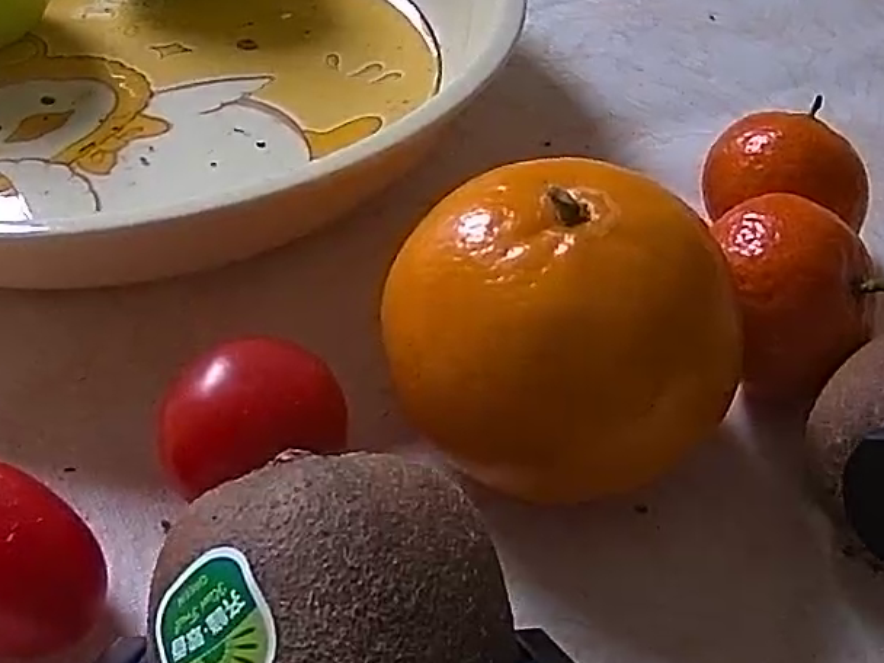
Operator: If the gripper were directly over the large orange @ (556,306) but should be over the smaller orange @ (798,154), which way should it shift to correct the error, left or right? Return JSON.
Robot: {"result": "right"}
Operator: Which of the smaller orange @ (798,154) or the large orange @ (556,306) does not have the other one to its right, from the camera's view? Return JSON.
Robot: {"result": "the smaller orange"}
